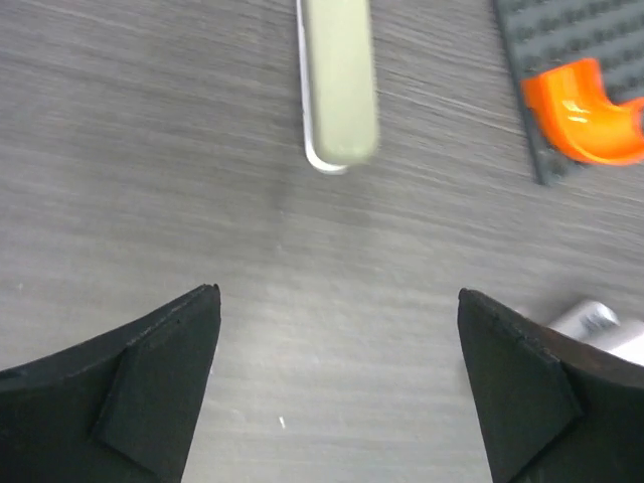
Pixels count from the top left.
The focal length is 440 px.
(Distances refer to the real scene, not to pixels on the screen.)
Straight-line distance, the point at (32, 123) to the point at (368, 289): 19.4 centimeters.
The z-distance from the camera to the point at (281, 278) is 24.9 centimeters.
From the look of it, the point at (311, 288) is 25.3 centimeters from the camera.
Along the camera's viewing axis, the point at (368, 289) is 25.8 centimeters out.
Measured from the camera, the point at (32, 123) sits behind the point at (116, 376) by 13.4 centimeters.
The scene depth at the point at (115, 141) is 22.6 centimeters.
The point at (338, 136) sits 18.6 centimeters from the camera.
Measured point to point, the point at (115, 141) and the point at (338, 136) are 11.9 centimeters apart.
